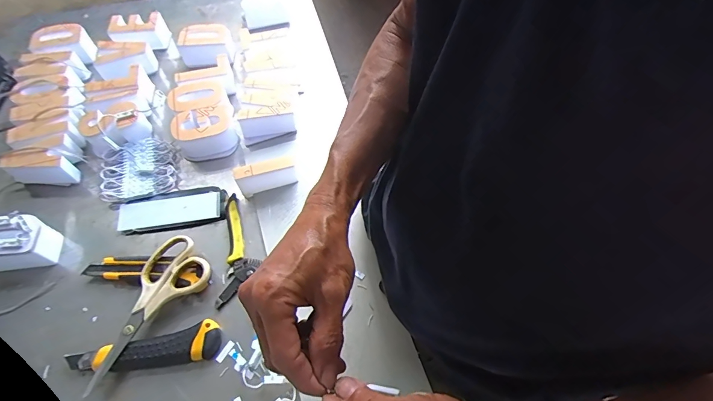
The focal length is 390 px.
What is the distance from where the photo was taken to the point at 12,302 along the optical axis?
1.586 feet

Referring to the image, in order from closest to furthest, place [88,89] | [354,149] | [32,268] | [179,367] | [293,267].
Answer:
1. [293,267]
2. [354,149]
3. [179,367]
4. [32,268]
5. [88,89]

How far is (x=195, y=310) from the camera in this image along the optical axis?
1.561 ft

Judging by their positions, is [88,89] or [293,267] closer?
[293,267]

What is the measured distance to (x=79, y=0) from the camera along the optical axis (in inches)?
83.98

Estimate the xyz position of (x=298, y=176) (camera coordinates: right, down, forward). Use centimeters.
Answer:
(-8.4, -3.4, 56.3)

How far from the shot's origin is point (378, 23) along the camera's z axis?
228.8 cm

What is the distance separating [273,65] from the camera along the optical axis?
63.8 cm

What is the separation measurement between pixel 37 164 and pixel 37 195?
0.203 feet

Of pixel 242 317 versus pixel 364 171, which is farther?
pixel 242 317

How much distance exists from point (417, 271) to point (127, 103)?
521 millimetres

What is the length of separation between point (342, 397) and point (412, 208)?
14.9 cm

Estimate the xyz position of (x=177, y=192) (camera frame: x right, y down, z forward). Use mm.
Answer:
(-254, -11, 552)

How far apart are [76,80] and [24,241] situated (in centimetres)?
27.9

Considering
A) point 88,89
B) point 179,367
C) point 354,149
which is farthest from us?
point 88,89

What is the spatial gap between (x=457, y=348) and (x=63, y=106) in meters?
0.634

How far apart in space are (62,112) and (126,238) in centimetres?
22.3

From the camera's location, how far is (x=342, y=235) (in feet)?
0.968

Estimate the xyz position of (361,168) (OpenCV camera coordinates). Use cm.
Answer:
(0.4, -2.7, 33.6)

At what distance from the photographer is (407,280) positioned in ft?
1.135

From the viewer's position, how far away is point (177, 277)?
47.3cm

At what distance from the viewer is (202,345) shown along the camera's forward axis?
44.1 centimetres

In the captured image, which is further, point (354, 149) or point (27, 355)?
point (27, 355)
